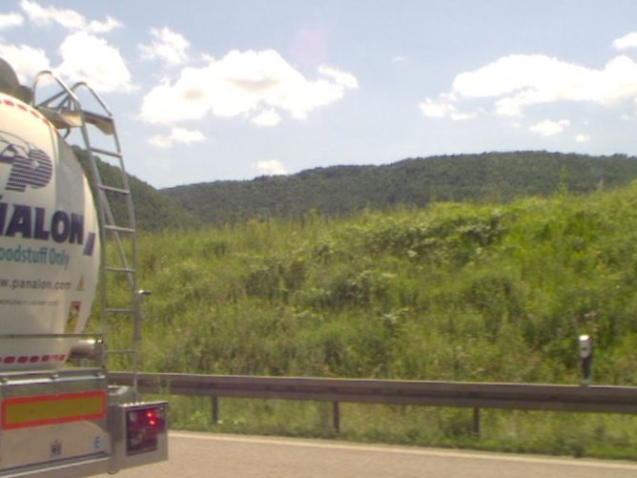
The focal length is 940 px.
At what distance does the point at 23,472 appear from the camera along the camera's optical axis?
5.47 m

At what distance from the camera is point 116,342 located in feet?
22.6

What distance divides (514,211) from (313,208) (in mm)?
6189

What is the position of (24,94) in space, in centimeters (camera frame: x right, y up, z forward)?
(-200, 94, 631)

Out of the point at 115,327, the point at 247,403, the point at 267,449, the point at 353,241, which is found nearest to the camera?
the point at 115,327

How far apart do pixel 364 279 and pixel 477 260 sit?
7.09 ft

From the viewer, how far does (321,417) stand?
43.5 feet

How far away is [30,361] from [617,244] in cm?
1288

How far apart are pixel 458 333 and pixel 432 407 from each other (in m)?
4.23

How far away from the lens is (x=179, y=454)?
6770 mm

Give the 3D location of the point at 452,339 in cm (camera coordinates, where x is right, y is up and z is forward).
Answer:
(227, -166, 1614)

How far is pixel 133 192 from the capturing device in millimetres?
7153

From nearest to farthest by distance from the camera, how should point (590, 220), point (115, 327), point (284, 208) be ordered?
point (115, 327), point (590, 220), point (284, 208)

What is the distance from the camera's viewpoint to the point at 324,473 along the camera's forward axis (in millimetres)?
9480

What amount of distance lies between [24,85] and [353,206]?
49.6 ft

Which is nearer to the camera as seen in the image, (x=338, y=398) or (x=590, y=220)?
(x=338, y=398)

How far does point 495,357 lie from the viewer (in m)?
15.1

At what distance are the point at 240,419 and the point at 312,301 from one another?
5.01 metres

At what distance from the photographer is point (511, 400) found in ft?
38.1

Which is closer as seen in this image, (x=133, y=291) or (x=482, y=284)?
(x=133, y=291)

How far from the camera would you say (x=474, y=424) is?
12.1 metres

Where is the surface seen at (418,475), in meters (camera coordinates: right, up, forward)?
(0.99, -2.30, 9.40)

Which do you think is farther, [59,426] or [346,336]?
[346,336]
